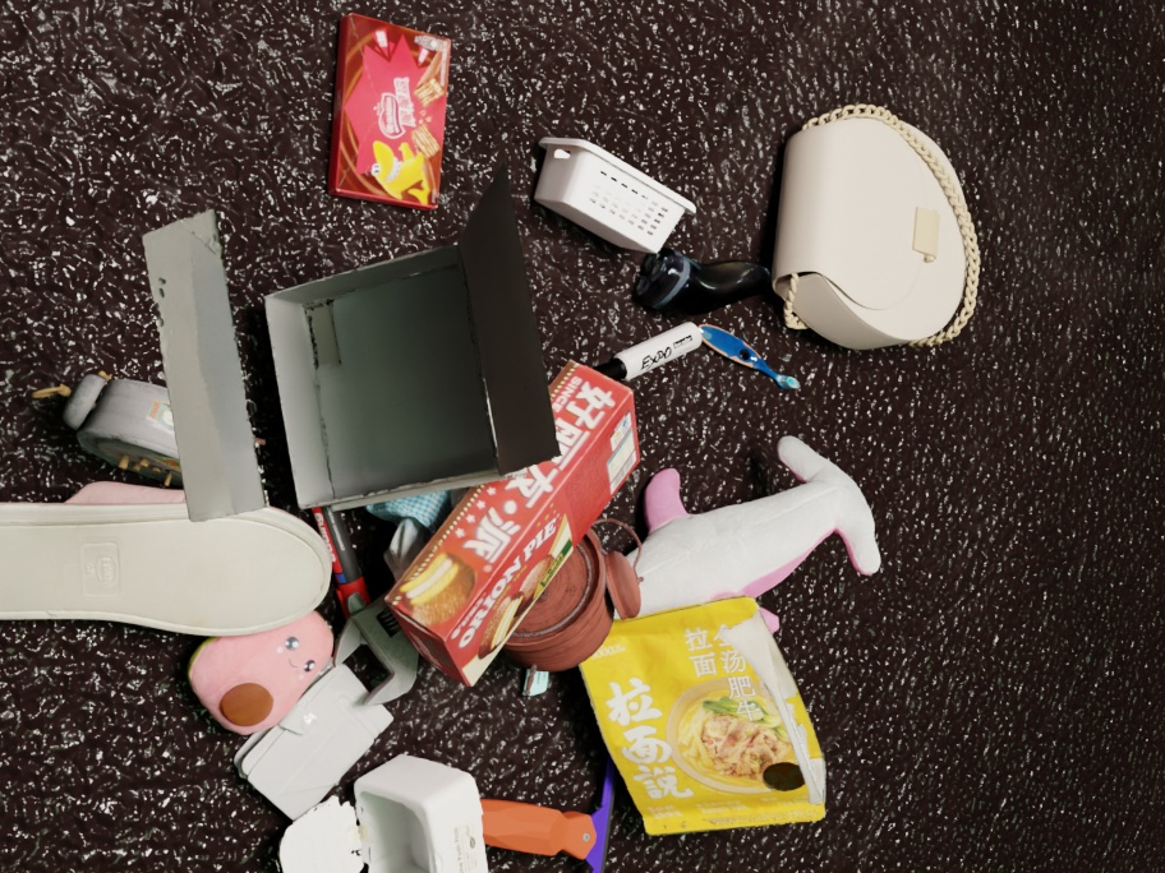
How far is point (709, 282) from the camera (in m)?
1.034
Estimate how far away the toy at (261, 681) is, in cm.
87.9
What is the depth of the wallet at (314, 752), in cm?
91.7
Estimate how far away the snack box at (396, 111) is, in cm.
90.6
